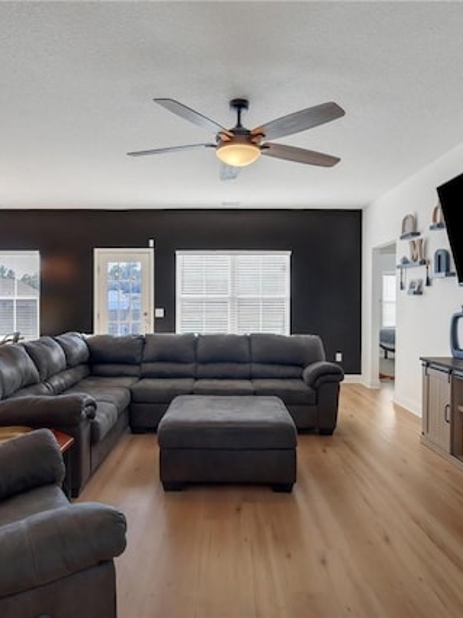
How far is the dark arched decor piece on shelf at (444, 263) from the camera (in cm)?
426.6
